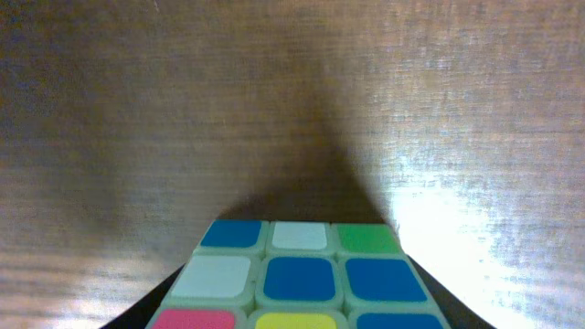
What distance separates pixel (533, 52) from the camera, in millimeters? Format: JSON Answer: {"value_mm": 80}
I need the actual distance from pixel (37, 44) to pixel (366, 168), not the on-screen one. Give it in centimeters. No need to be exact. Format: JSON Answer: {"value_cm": 10}
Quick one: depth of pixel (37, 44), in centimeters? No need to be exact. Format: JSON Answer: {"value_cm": 8}
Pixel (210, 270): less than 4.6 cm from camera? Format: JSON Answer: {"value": false}
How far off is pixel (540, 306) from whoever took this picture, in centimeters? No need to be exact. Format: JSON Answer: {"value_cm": 10}
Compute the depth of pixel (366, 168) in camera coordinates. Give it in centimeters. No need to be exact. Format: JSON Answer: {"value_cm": 9}
